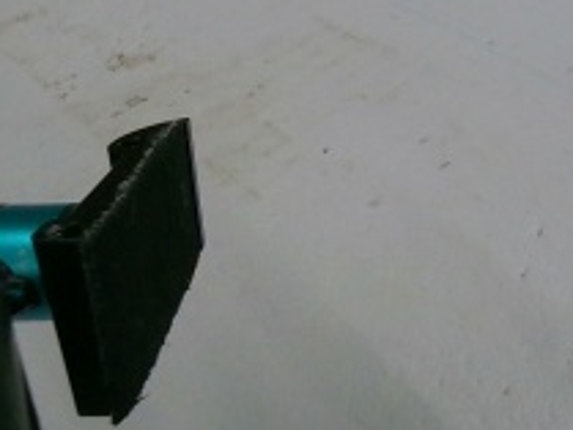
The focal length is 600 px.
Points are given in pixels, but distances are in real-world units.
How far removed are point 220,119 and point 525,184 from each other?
11.9cm

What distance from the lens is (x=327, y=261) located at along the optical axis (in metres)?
0.188

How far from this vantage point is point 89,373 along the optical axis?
0.077 m

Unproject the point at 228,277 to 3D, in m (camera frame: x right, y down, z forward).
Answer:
(-0.017, 0.019, 0.186)

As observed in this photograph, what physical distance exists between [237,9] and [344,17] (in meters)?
0.053

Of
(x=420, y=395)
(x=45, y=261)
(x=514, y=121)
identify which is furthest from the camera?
(x=514, y=121)

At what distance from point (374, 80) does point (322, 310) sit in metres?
0.115

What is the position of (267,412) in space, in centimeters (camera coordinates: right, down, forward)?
(-0.4, 5.1, 15.8)

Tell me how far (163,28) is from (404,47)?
114 millimetres

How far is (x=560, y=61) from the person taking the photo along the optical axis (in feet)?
0.823

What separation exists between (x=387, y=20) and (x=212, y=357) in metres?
0.188

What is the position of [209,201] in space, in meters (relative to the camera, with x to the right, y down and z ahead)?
(-0.026, -0.005, 0.209)

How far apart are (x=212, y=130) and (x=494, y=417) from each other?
0.144 meters

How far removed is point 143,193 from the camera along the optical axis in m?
0.090

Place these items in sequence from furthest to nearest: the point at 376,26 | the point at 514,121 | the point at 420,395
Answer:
the point at 376,26
the point at 514,121
the point at 420,395

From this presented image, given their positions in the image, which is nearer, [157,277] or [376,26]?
[157,277]

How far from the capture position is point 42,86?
260 millimetres

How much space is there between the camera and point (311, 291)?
0.594ft

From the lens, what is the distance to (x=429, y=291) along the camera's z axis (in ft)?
0.582

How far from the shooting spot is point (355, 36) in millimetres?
273

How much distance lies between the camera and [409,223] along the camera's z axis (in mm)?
196

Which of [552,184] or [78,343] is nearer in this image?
[78,343]

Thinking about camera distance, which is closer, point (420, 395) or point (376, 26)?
point (420, 395)
